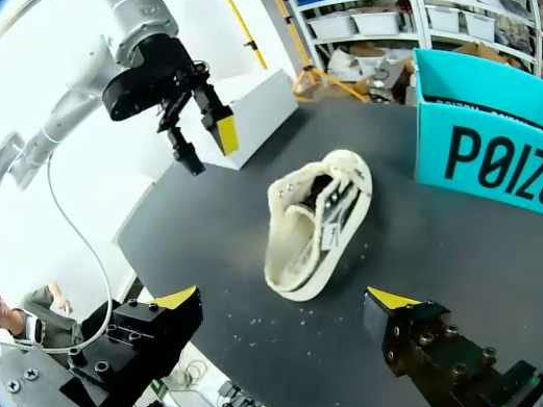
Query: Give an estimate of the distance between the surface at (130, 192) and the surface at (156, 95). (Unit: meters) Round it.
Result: ~1.31 meters
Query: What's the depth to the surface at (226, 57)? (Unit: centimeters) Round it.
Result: ~167 centimeters
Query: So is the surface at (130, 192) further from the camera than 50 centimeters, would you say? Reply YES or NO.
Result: YES
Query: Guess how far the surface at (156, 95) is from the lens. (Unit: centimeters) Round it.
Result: ~21 centimeters
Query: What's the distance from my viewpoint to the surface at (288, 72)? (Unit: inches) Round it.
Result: ~84 inches
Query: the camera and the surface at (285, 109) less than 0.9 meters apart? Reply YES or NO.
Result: YES
